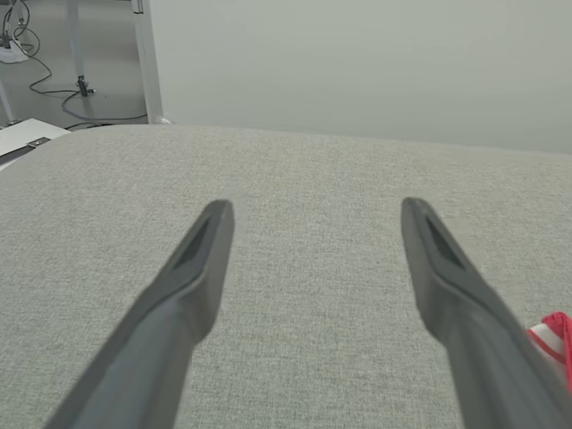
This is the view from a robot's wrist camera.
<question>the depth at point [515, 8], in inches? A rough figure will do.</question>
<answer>Roughly 20 inches from the viewpoint.</answer>
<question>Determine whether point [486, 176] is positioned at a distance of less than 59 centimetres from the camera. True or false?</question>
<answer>true</answer>
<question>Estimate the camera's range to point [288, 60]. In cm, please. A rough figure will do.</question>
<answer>The camera is 61 centimetres from point [288, 60].</answer>
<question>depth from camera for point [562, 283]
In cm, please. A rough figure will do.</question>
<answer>I'd say 26 centimetres.</answer>
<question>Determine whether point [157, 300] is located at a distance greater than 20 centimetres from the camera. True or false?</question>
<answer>false</answer>
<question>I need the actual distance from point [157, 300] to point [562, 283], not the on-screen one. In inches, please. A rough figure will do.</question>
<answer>Roughly 11 inches in a straight line.</answer>
